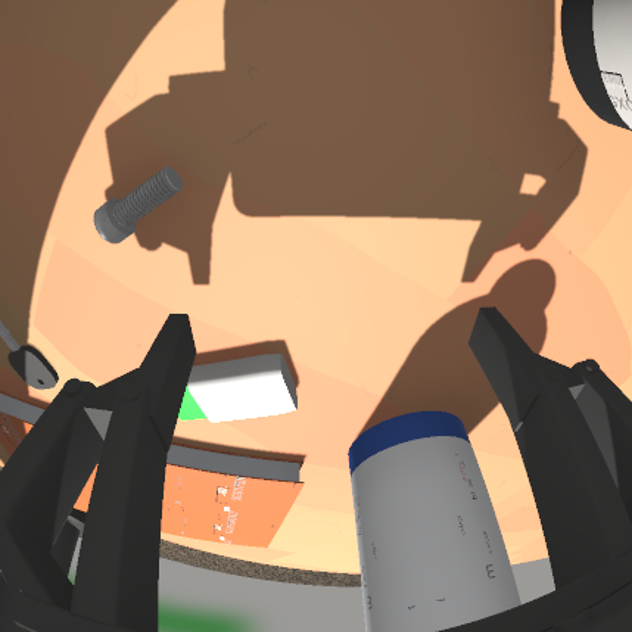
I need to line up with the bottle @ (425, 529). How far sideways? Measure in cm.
For the bottle @ (425, 529): 3.5 centimeters right.

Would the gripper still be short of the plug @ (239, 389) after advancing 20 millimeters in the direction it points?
no

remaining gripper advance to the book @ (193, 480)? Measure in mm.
8 millimeters more.

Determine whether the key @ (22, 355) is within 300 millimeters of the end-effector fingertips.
yes

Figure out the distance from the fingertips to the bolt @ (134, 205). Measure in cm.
It measures 6.7 centimeters.

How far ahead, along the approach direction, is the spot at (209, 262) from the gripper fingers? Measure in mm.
It's 20 millimeters.

